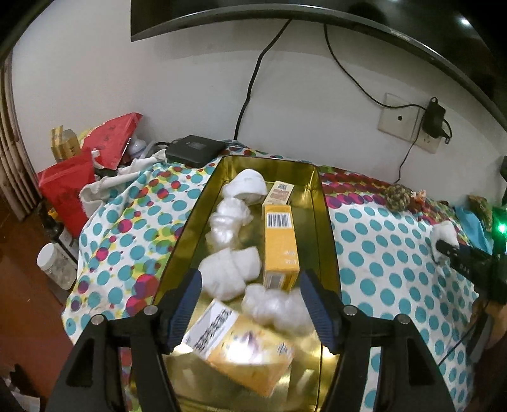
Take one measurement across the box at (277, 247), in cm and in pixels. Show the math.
True size ~ 3.0 cm
Endpoints: (265, 247), (296, 248)
Apparent size = sqrt((296 - 265)**2 + (248 - 247)**2) = 31 px
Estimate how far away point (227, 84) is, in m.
0.346
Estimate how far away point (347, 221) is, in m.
0.284
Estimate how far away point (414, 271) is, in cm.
21.1
